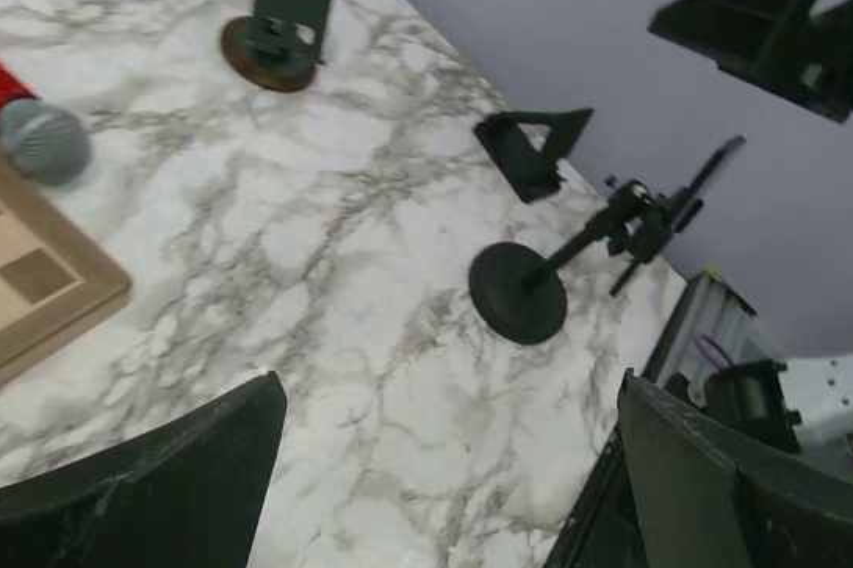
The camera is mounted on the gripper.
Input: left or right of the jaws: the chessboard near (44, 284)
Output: Looks like left.
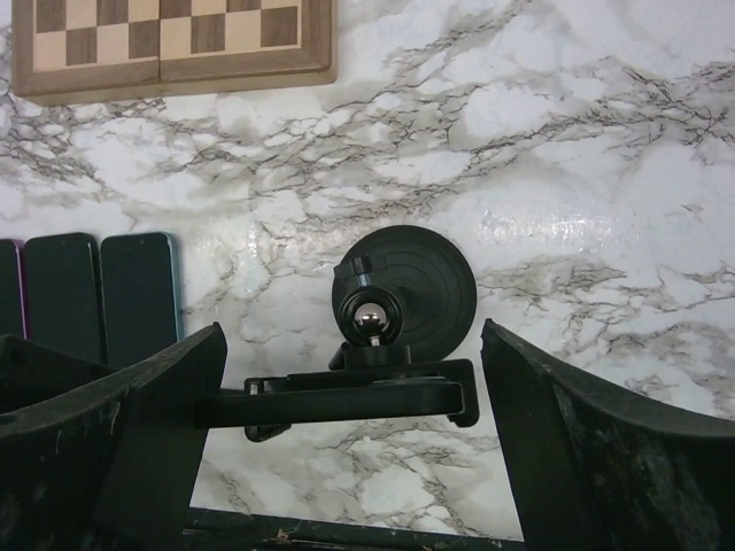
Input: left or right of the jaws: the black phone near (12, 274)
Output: Looks like left.
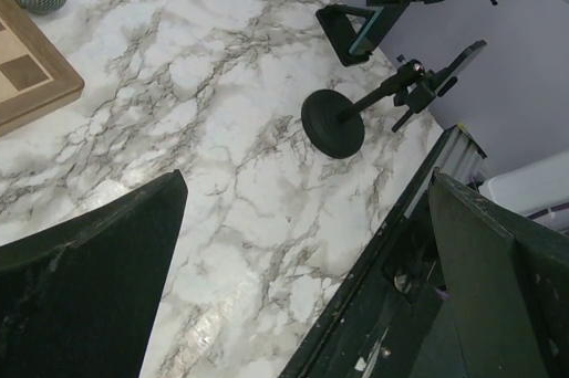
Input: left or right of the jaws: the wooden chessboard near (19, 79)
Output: Looks like left.
